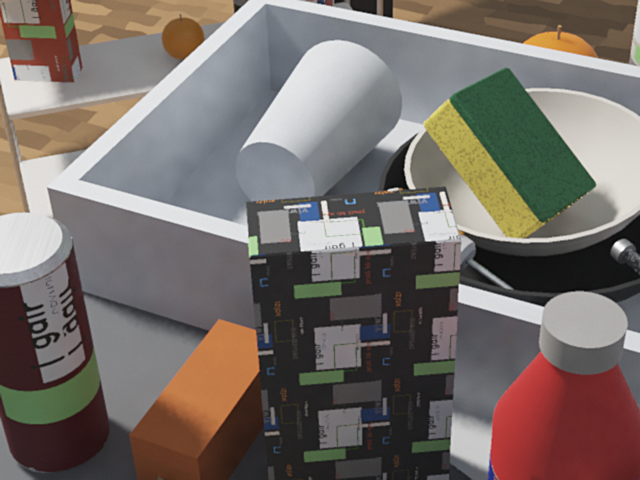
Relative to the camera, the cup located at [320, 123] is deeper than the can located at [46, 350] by 0.179 m.
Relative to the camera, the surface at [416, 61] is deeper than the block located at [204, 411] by 0.235 m.
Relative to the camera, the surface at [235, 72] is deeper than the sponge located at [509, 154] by 0.156 m.
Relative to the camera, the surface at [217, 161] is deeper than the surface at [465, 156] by 0.134 m.
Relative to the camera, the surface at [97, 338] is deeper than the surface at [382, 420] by 0.146 m.
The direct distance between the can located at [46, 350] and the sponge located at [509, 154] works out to 0.284 m.
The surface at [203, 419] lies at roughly 0.594 m from the camera.
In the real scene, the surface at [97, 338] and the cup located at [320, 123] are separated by 0.188 m, point to point.
